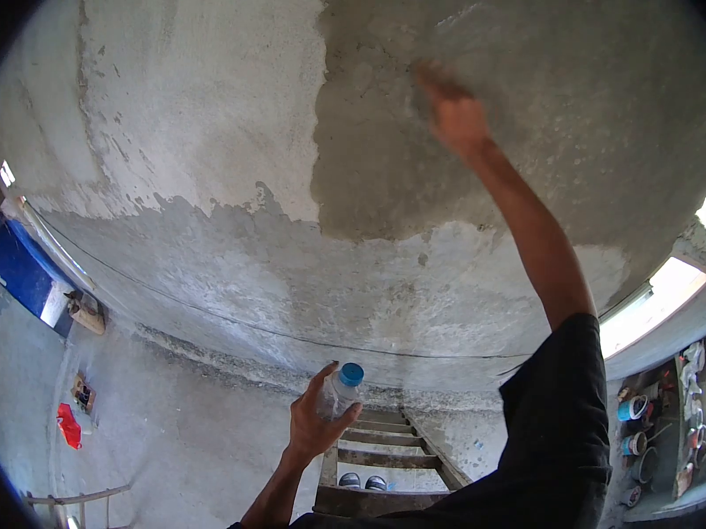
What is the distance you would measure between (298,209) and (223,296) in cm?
73.8

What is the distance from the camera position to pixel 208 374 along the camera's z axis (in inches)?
84.92

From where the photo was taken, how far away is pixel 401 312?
95.2 cm

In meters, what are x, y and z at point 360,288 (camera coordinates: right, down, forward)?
(0.025, 0.076, 0.855)

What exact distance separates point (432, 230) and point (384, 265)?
192mm

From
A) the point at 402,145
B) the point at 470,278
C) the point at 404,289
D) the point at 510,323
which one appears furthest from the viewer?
the point at 510,323

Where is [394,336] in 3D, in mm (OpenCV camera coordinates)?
(176, 312, 1136)

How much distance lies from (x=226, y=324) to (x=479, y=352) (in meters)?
1.38

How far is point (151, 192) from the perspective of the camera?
0.62 m

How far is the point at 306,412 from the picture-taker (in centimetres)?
34.6

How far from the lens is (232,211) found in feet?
2.12

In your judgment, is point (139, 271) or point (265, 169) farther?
point (139, 271)

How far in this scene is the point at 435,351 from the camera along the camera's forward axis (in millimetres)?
1222

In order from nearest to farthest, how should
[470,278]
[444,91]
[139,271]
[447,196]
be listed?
[444,91]
[447,196]
[470,278]
[139,271]

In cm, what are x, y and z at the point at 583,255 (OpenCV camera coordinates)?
(64.5, -2.4, 56.2)

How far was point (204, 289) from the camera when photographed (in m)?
1.11

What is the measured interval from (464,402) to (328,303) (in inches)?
75.57

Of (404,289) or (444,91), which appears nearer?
(444,91)

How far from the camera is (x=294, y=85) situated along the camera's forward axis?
14.39 inches

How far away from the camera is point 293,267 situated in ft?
2.68

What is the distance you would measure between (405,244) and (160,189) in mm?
700

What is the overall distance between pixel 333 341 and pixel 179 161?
1.04m

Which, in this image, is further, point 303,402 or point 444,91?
point 303,402
